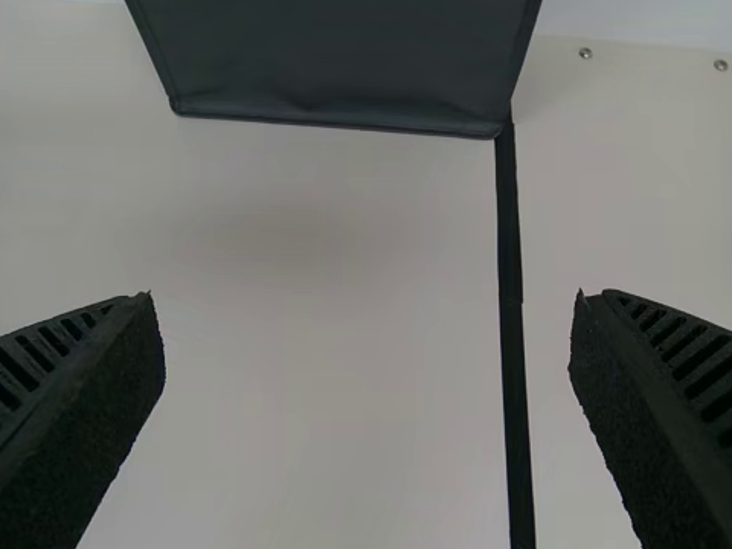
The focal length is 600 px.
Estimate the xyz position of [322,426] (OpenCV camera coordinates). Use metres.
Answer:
(-0.030, 0.107, 0.427)

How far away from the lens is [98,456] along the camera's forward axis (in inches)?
3.67

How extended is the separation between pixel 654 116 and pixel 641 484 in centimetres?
54.9

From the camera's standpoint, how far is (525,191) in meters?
0.51

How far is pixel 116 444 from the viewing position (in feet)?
0.33

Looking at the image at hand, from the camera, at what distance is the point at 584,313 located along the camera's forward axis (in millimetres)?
105

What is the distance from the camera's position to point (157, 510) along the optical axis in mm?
404

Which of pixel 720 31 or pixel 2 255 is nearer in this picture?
pixel 2 255

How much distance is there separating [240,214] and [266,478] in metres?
0.21

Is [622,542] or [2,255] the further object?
[2,255]

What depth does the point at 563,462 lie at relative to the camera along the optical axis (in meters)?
0.41

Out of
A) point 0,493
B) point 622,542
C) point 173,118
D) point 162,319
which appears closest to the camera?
point 0,493

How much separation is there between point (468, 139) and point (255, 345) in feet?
0.85

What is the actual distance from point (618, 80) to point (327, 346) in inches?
15.11

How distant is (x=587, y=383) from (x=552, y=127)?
47.9cm

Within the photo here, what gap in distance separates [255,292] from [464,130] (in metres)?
0.23

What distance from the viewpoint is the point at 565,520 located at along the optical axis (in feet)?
1.31

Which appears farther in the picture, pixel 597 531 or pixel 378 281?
pixel 378 281

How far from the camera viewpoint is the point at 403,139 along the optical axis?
532mm

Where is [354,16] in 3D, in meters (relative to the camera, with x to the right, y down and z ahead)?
(-0.008, -0.185, 0.428)

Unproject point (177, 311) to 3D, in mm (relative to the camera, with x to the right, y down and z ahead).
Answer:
(-141, 28, 463)

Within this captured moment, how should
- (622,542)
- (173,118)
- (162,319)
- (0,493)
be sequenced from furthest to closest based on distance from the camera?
(173,118)
(162,319)
(622,542)
(0,493)

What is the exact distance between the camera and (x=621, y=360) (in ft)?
0.29
